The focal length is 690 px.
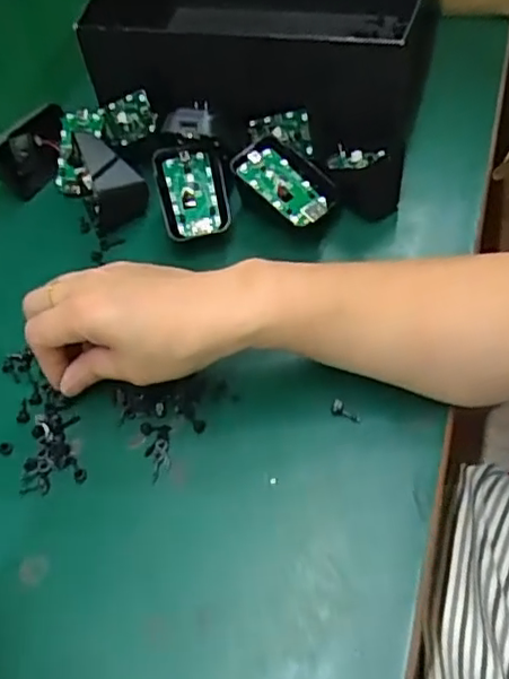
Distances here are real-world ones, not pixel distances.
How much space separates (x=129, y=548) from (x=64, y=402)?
98mm

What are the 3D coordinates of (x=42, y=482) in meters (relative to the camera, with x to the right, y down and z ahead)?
(-0.118, 0.080, 0.377)

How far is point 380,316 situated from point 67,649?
0.224 metres

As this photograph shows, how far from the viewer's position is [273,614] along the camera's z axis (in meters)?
0.326

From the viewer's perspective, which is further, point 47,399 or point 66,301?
point 47,399

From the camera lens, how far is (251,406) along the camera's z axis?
39.0cm

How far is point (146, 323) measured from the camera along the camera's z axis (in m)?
0.344

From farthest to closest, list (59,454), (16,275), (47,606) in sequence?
(16,275) → (59,454) → (47,606)

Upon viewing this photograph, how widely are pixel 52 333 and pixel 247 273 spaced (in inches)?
4.19

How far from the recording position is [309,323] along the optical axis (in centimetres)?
34.5

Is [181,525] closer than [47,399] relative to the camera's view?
Yes

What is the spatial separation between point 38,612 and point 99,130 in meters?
0.350

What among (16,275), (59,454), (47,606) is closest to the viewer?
(47,606)

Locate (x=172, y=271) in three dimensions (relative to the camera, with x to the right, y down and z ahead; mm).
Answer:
(-45, -37, 379)

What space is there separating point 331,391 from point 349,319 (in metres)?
0.060

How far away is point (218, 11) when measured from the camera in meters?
0.657

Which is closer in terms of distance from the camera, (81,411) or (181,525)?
(181,525)

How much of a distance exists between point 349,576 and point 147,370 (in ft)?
0.480

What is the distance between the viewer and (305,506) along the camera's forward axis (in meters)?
0.360

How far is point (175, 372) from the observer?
35.8 centimetres

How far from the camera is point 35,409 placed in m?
0.406

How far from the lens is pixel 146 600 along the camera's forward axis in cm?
33.9

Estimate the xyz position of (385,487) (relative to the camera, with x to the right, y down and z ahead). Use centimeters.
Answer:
(7.0, 7.9, 36.2)
